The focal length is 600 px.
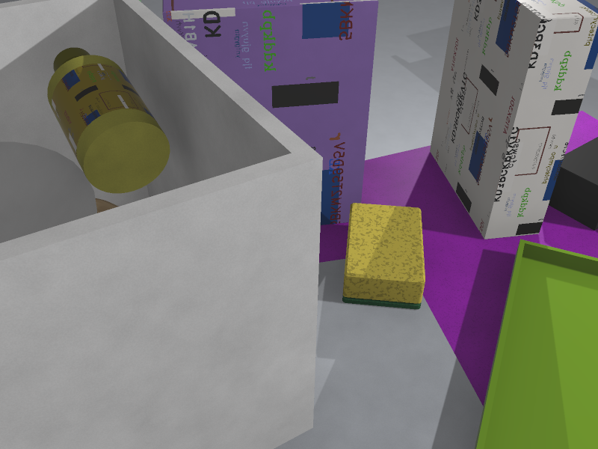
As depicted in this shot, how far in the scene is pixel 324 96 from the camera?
51.2 cm

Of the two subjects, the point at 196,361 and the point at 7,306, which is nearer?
the point at 7,306

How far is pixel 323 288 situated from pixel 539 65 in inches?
9.92

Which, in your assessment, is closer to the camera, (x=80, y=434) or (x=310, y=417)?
(x=80, y=434)

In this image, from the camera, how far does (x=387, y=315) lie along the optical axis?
1.650ft

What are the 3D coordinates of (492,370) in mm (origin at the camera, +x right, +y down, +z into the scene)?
(141, 106, 439)

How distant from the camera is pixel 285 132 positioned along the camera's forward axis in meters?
0.301

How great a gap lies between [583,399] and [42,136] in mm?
471

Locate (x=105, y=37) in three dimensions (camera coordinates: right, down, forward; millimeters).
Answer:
(-157, -152, 490)

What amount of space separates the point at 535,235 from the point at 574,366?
6.46 inches

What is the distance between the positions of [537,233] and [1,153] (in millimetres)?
477

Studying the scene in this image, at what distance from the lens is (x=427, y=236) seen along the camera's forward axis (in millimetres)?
587

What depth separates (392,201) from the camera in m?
0.632

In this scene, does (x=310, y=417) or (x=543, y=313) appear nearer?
(x=310, y=417)

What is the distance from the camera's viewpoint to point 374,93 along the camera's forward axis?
7.183ft

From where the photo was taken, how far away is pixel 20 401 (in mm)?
268

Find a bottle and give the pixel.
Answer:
(106,122)

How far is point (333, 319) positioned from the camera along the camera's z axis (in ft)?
1.636

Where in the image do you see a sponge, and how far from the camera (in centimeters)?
[384, 257], 50.9 centimeters
